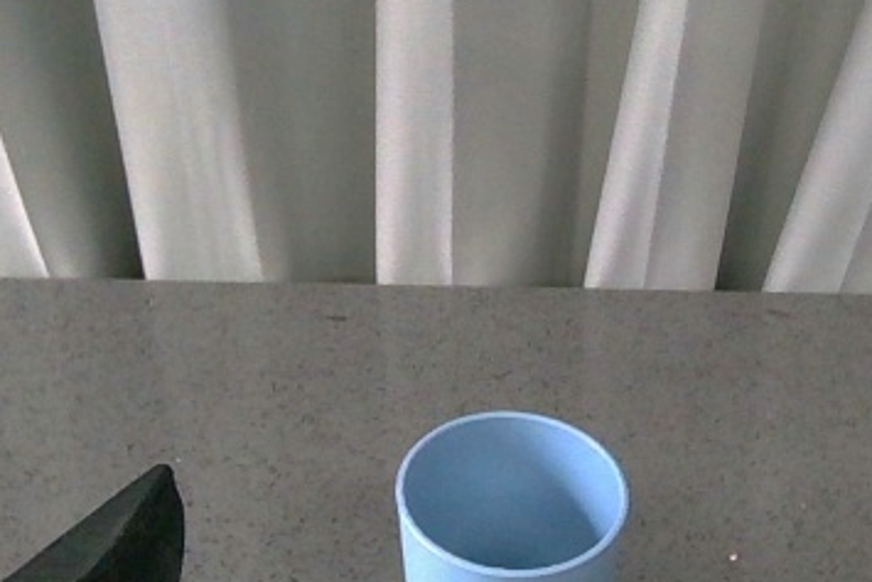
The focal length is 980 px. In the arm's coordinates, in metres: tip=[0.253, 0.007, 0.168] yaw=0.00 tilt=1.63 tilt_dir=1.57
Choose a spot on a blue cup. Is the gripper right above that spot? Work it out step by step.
Blue cup: pixel (509, 497)
Where the gripper would land: below the picture
Offset right in the picture ~ 0.005 m
Offset up in the picture ~ 0.229 m
Picture right, in the arm's axes = (cos(yaw), sin(yaw)) = (cos(0.00), sin(0.00)) = (1.000, 0.000)
Picture up, in the arm's axes = (-sin(yaw), cos(yaw)) = (0.000, 1.000)
Move = offset right * picture right + offset up * picture up = 0.005 * (1.000, 0.000) + 0.229 * (0.000, 1.000) = (0.005, 0.229) m
Goal = tip + move = (0.253, 0.007) + (0.005, 0.229) = (0.258, 0.236) m
Length of the move = sqrt(0.005**2 + 0.229**2) = 0.229 m
Lined up (within 0.02 m)? 0.229 >= 0.02, so no
